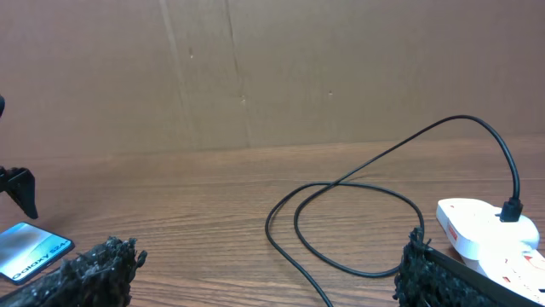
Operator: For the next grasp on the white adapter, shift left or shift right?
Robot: I'm going with right.
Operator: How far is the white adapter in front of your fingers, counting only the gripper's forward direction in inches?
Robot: 5.2 inches in the pointing direction.
